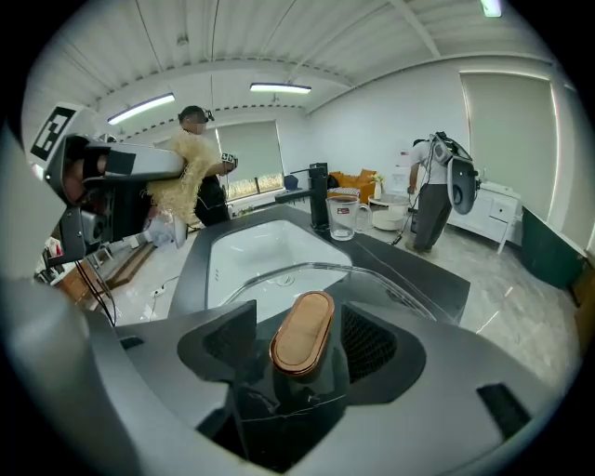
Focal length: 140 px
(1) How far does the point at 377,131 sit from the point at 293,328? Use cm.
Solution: 348.2
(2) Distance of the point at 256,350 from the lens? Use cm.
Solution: 13.9
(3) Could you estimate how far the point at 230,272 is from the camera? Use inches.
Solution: 16.1
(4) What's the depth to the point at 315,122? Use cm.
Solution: 351.7
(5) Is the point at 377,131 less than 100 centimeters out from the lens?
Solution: no
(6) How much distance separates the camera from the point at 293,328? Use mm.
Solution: 100
